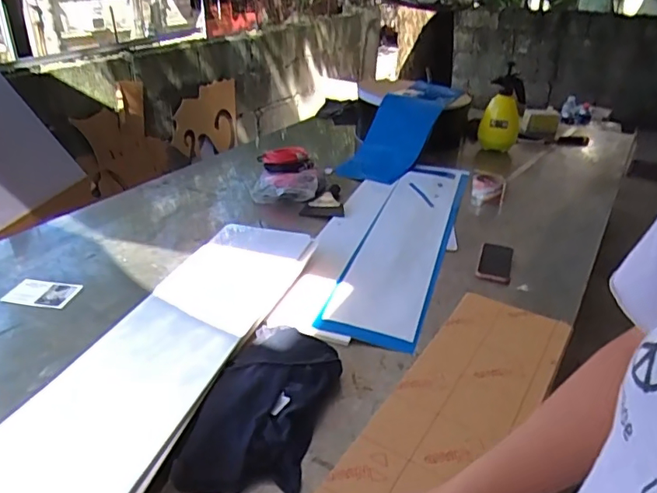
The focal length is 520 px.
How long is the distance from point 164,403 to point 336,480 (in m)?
0.265

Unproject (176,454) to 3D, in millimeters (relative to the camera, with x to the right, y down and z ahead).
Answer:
(-206, 282, 712)

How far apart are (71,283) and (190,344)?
480 mm

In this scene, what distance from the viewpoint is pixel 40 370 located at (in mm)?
895

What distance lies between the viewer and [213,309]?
1.096 meters

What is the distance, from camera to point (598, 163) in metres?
1.855

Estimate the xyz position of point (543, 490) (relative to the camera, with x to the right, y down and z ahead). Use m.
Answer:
(0.179, 0.203, 0.436)

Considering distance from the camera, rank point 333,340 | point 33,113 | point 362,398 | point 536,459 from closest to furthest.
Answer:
1. point 536,459
2. point 362,398
3. point 333,340
4. point 33,113

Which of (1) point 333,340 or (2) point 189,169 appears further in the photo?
(2) point 189,169

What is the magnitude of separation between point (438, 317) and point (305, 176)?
2.240 ft

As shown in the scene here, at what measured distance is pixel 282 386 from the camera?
2.607 ft

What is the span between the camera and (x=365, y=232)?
1.340 metres

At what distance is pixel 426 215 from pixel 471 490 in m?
1.056

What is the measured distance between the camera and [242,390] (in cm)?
77.7

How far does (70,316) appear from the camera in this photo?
1037mm

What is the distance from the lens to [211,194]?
5.252ft

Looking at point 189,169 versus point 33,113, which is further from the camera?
point 33,113

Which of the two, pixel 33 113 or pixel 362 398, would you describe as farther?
pixel 33 113

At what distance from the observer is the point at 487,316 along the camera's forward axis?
3.281 feet

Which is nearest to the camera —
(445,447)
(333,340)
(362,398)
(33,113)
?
(445,447)

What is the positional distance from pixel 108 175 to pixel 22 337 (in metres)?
1.856

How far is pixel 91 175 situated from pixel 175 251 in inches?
61.96

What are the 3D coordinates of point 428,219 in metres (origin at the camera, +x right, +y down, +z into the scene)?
(0.269, -0.073, 1.415)
